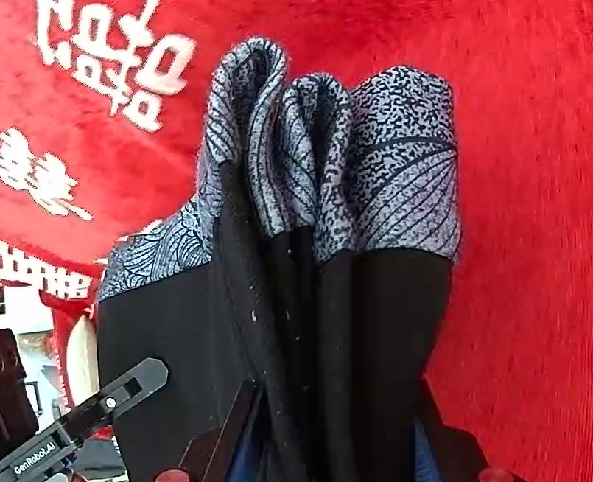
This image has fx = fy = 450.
farther from camera: the surface at column 137, row 124 or the surface at column 413, row 390? surface at column 137, row 124
Distance from camera to the surface at column 236, row 84: does it exceed 70 millimetres? yes
How far apart, point to point, are the surface at column 65, row 246 and the surface at column 236, row 84 (millimeters)? Number only. 783
